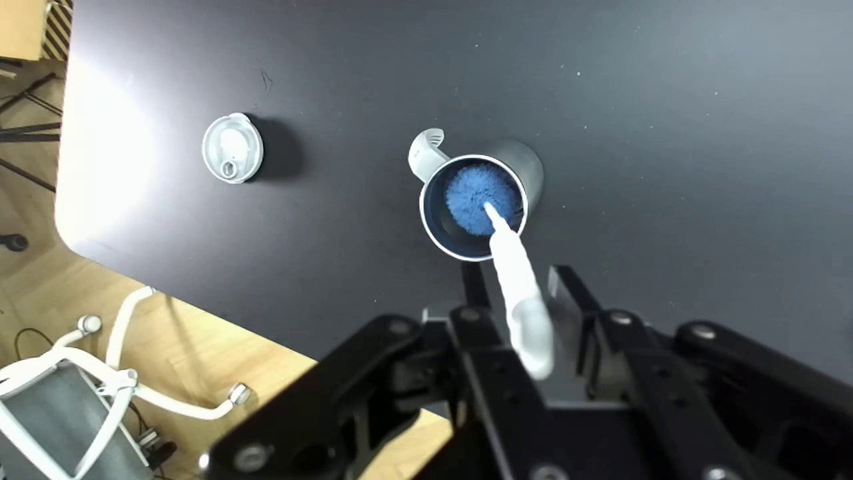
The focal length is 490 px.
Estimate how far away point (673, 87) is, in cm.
53.5
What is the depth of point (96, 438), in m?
1.218
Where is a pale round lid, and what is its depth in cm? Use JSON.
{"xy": [233, 148], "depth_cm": 66.7}
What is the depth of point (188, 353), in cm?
171.5
